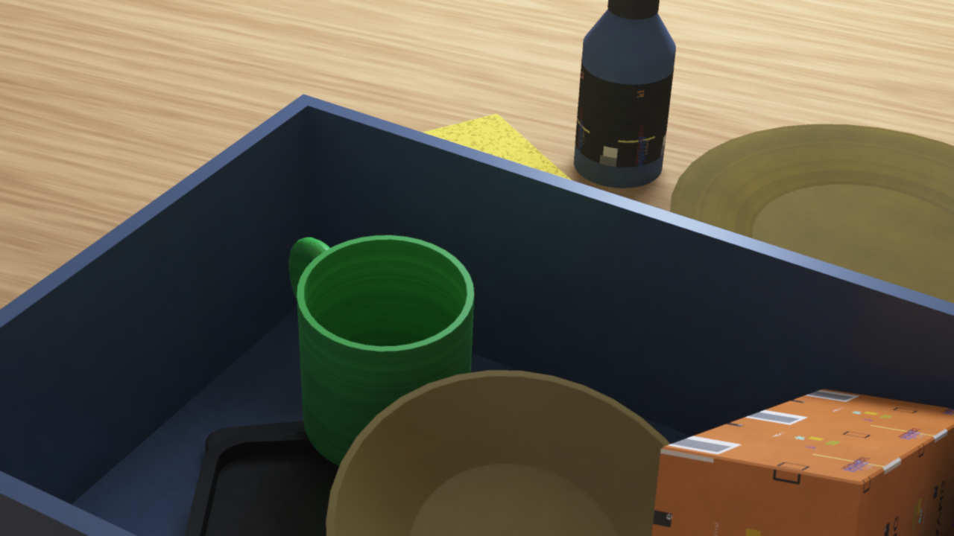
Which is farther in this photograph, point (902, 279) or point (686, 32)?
point (686, 32)

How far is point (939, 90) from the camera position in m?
1.099

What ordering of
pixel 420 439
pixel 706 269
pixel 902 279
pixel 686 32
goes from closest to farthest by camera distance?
pixel 420 439 → pixel 706 269 → pixel 902 279 → pixel 686 32

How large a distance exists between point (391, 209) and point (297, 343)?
0.292 feet

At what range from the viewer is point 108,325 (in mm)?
720

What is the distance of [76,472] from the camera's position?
2.407ft

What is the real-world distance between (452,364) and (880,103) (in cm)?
49.8

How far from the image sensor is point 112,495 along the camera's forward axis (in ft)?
2.441

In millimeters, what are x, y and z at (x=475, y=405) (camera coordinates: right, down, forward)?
(-1, 56, 660)

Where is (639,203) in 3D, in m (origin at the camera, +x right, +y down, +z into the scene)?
(0.076, -0.030, 0.747)

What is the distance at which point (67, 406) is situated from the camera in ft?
2.335

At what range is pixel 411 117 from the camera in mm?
1045

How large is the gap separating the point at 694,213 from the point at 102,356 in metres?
0.370

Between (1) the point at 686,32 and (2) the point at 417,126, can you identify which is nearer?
(2) the point at 417,126

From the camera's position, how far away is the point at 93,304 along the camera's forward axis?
70.5 cm

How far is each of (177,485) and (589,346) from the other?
21.0cm

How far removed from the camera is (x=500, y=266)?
80.0cm

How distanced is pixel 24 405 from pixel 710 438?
0.990ft

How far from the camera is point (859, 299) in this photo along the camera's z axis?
0.702m

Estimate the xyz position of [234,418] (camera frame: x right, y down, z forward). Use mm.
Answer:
(-119, 74, 791)

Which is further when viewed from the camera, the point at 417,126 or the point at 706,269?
the point at 417,126

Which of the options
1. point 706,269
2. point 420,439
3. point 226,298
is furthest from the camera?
point 226,298
